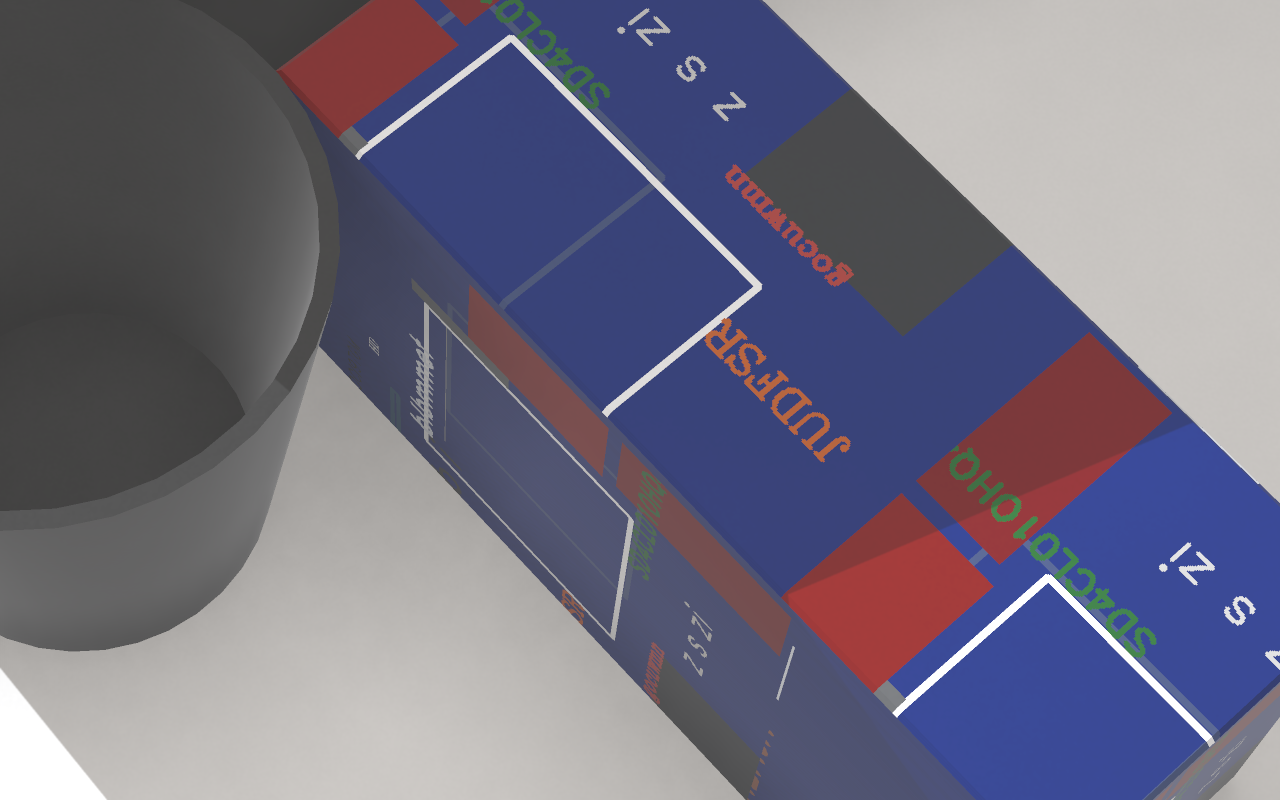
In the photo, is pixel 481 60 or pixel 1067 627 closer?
pixel 1067 627

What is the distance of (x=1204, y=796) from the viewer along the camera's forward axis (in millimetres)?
548

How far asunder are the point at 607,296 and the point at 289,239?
0.187 ft

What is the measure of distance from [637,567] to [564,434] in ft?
0.091

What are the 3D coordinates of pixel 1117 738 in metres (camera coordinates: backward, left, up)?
(-0.470, -0.067, -0.048)

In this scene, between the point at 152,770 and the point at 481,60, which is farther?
the point at 152,770

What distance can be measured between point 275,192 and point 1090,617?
14.3 centimetres

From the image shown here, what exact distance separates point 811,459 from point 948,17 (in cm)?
16.2

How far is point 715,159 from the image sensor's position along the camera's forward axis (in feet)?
1.649

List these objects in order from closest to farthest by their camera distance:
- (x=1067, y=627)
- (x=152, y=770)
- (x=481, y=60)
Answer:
(x=1067, y=627), (x=481, y=60), (x=152, y=770)

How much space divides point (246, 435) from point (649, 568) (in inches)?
2.84

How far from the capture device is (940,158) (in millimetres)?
610

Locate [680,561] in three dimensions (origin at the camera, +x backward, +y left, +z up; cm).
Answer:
(-50.3, -0.6, -2.4)

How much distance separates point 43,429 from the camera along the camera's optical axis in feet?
1.883

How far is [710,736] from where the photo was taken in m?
0.551

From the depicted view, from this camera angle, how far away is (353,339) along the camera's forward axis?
1.858 ft

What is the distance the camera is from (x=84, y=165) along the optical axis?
1.791 ft

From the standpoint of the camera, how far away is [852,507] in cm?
48.2

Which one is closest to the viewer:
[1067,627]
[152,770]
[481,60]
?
[1067,627]

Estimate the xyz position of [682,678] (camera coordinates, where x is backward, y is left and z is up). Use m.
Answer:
(-0.542, -0.007, -0.045)

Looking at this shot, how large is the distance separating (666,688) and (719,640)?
0.139 ft

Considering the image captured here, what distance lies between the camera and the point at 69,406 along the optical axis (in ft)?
1.889
